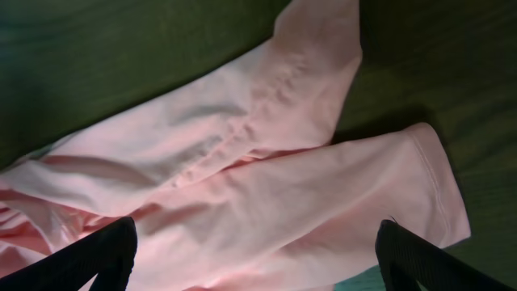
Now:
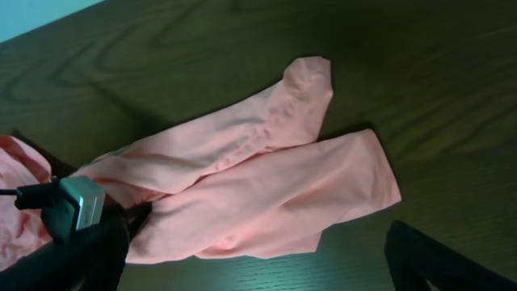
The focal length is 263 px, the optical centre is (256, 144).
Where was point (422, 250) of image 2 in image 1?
on the gripper
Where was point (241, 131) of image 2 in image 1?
[209, 127]
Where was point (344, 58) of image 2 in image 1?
out of view
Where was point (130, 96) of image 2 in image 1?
[46, 68]
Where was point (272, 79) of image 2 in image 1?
[257, 36]
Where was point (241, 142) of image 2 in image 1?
[210, 146]
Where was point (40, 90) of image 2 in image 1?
out of view
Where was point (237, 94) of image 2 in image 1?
[202, 60]
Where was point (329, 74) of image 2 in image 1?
[358, 20]
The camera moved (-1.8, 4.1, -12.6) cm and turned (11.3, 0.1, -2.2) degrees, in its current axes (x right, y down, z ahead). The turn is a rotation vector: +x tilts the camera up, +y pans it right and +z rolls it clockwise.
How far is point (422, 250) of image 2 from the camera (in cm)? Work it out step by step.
In image 1: it moves with the camera, so can't triangulate
Depth ≈ 7.5 cm
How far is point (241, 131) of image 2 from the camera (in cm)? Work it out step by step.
In image 1: (209, 127)
Lens distortion: small
With the camera's turn undone = (209, 127) rotated by (-11.3, -0.1, 2.2) degrees = (208, 177)
Parallax in y = 177 - 131 = 46 px
Pixels from centre = 177 - 144 = 33 px
Depth = (focal length · move down - pixels from centre · move ahead) / parallax = (263 · 4.1 - 33 · (-12.6)) / 46 = (1078.3 - (-415.8)) / 46 = 1494.1 / 46 = 32.5 cm
